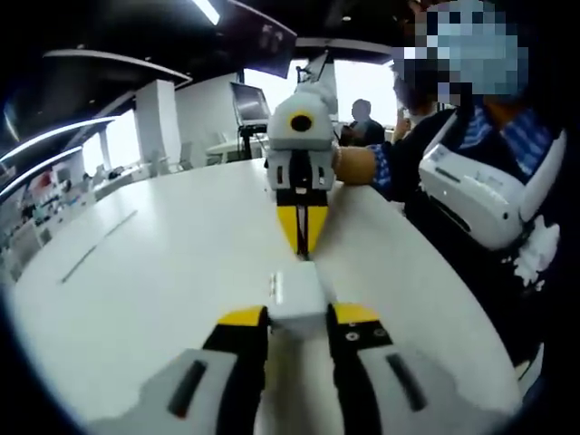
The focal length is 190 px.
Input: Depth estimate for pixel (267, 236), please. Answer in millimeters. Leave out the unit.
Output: 237
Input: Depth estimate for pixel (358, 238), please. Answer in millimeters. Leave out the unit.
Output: 215
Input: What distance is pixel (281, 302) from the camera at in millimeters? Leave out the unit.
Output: 100
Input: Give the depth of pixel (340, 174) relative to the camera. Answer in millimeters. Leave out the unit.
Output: 364
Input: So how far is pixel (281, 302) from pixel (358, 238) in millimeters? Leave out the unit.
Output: 143
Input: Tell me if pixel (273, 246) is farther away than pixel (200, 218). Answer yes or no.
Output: No
